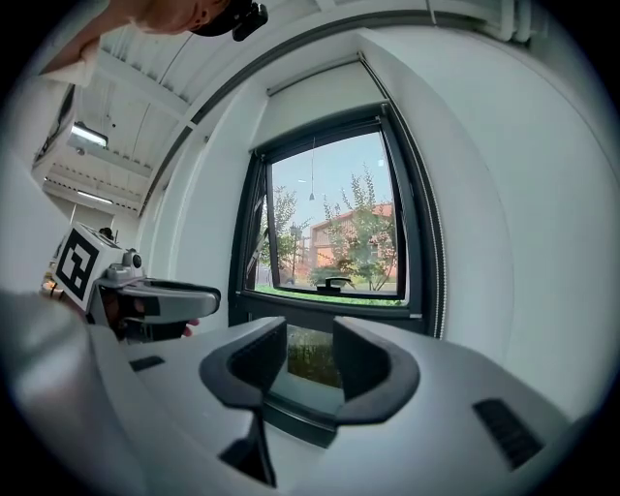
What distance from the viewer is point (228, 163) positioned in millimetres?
593

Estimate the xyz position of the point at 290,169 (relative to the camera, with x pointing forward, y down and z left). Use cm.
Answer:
(77.2, -43.1, 11.6)

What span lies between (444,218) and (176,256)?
2.625 ft

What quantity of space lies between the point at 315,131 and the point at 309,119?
0.061 m

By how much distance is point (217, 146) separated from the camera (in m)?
0.530

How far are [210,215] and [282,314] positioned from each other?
487 mm

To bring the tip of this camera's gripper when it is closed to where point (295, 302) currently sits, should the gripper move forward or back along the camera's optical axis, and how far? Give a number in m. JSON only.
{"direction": "forward", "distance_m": 0.373}

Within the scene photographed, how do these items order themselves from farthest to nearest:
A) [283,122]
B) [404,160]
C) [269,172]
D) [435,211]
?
[269,172] > [283,122] > [404,160] > [435,211]

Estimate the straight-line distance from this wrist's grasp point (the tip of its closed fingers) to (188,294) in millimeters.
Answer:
120

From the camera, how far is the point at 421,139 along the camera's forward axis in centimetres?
30.0

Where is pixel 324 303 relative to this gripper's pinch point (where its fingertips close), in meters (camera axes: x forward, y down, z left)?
(0.338, 0.134, -0.050)

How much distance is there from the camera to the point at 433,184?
305mm

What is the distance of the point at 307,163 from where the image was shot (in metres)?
0.723

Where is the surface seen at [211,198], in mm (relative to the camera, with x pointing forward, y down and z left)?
(530, -196, 414)

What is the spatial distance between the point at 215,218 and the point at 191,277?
25.7 cm

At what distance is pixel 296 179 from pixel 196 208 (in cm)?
51.1

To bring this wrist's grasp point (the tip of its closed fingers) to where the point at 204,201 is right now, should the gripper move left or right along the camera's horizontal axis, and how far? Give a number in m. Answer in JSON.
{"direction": "left", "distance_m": 0.417}

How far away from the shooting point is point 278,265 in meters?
0.819

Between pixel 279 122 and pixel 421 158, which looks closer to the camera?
pixel 421 158

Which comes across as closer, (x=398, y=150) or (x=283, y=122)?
(x=398, y=150)

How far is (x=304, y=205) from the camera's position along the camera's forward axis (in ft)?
2.420

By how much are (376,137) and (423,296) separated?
68.5 centimetres

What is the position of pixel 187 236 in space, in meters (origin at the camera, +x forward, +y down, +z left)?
(0.438, -0.029, 0.446)

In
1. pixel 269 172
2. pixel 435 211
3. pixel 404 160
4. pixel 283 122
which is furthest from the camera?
pixel 269 172

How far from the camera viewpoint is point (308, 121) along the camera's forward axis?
55.0 cm

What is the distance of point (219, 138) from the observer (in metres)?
0.533
